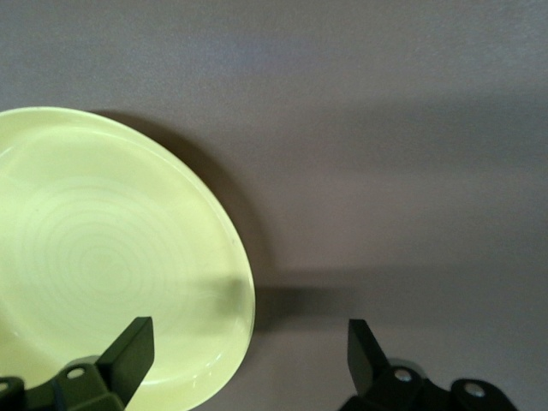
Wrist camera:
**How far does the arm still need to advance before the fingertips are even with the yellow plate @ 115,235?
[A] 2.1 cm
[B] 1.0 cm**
[A] 2.1 cm

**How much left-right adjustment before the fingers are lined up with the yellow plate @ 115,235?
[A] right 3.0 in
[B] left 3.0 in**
[B] left 3.0 in

